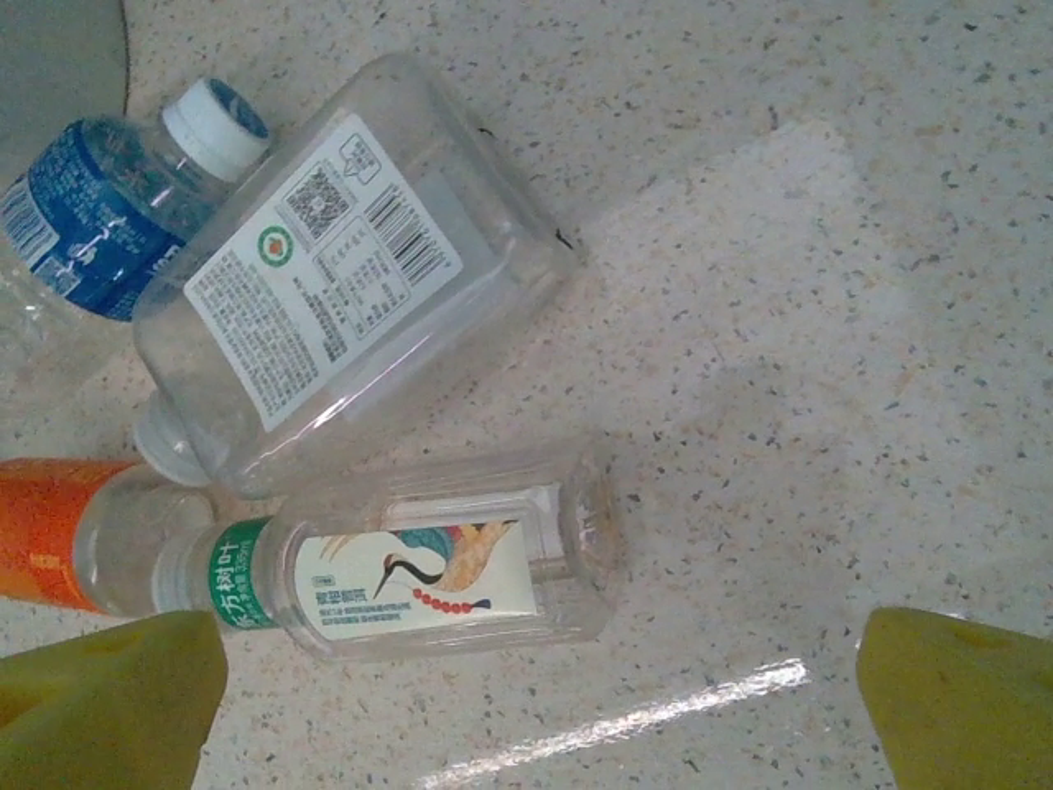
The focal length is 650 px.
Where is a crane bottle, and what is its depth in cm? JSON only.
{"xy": [428, 568], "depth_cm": 18.0}
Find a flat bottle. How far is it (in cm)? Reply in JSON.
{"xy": [346, 272], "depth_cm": 19.6}
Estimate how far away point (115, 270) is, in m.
0.225
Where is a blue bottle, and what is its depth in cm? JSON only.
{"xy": [115, 190], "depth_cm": 21.2}
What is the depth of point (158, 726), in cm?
7.8
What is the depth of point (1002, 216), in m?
0.188
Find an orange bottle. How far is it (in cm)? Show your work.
Location: (48, 535)
Opposite edges: (102, 610), (109, 460)
Apparent size = √((109 - 102)² + (610 - 460)²) = 150 px
Real size ≈ 5.5 cm
Distance from the camera = focal length · real size / apparent size = 650 · 5.5 / 150 = 23.8 cm
